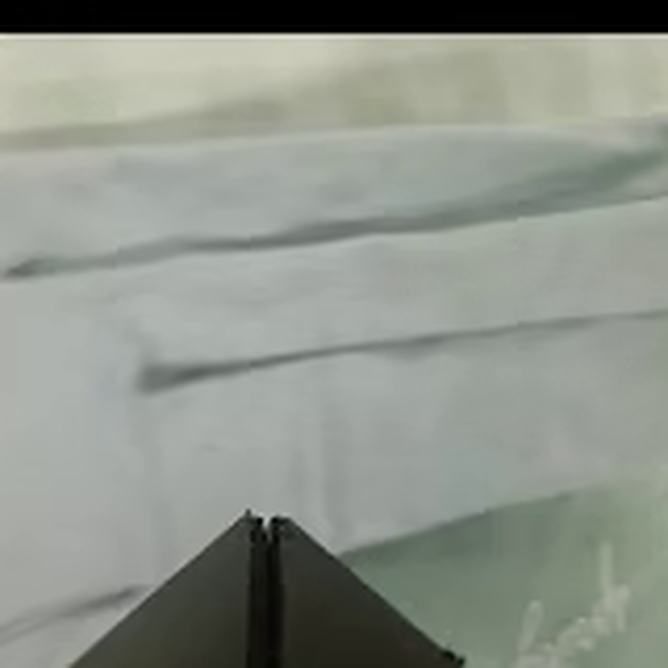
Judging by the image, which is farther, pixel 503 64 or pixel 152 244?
pixel 503 64

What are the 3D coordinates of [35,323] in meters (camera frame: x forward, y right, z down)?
(0.329, -0.099, -0.004)

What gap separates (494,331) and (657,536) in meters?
0.162

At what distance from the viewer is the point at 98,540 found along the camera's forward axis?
1.084ft

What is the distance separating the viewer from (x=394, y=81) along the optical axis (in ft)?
1.510

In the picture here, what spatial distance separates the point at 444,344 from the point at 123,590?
0.191 m

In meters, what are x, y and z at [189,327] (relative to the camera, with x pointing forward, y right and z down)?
(0.368, -0.053, -0.002)

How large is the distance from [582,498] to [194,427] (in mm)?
234

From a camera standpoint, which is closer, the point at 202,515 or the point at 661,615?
the point at 202,515

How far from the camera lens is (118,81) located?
0.367m

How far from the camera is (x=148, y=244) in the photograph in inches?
14.28

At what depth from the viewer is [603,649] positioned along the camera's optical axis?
0.501 meters

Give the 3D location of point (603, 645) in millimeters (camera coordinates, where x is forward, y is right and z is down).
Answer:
(502, 135, 156)

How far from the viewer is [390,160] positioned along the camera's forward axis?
17.71 inches

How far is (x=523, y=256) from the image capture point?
0.497 meters

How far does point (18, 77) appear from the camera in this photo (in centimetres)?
34.2

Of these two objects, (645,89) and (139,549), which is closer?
(139,549)

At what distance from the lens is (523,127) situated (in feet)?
1.677

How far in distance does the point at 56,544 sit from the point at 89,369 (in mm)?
60

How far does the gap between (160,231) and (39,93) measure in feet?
0.205

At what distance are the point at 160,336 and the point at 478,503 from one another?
0.179m
